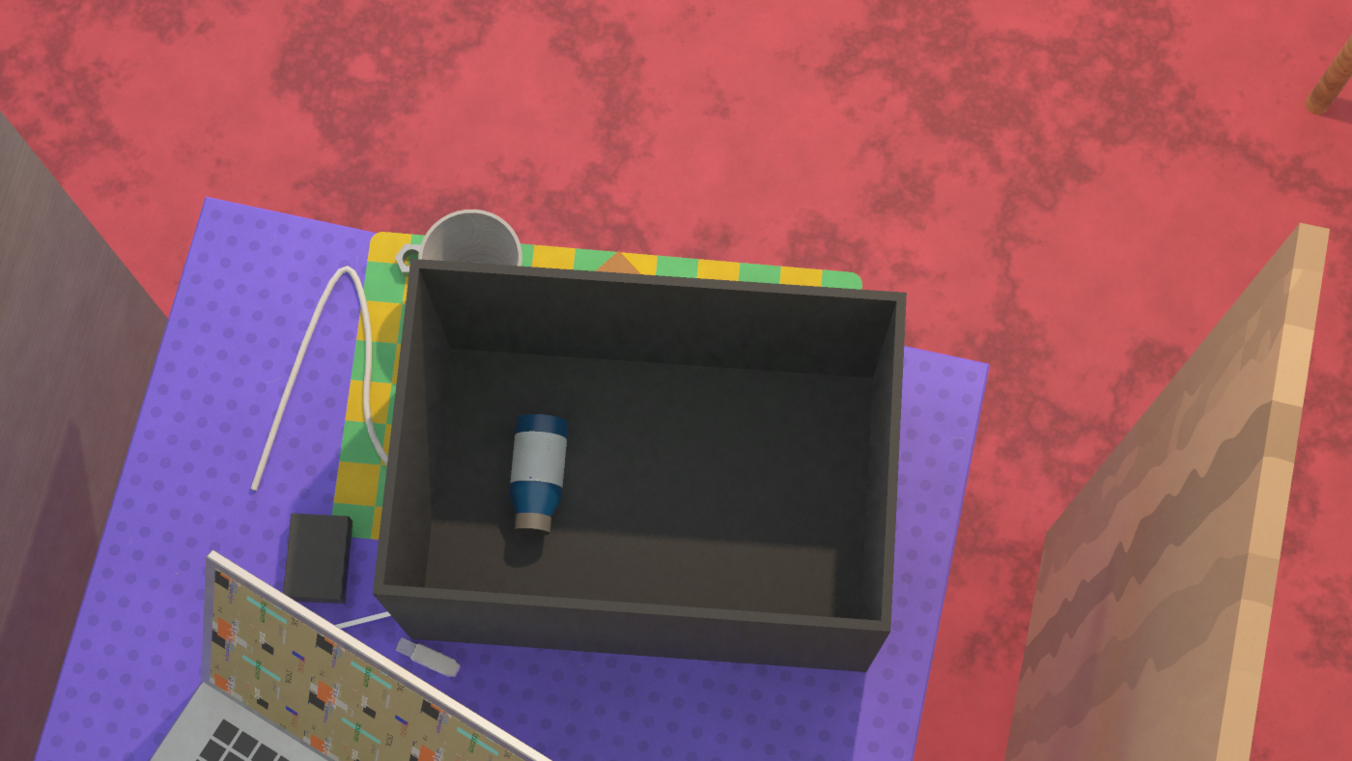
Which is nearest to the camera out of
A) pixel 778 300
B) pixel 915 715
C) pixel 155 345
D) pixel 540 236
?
pixel 778 300

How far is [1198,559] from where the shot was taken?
4.905 ft

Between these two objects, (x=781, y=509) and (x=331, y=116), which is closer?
(x=781, y=509)

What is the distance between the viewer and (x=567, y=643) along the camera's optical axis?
5.613 ft

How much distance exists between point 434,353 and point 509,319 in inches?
2.68

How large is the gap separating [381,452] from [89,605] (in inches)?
10.80

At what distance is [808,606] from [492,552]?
0.269 meters

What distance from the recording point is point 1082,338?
2.465 metres

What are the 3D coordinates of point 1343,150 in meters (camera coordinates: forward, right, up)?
(2.526, 0.803, 0.277)

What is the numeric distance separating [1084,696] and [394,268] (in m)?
0.720

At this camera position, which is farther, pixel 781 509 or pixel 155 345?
pixel 155 345

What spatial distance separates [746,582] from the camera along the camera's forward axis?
5.773 feet

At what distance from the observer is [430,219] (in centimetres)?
251.0

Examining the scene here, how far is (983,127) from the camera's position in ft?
8.325

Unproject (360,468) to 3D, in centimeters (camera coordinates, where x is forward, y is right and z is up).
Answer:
(179.1, -26.9, -7.5)

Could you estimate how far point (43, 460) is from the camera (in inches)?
81.67

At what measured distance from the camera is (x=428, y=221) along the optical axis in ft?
8.234
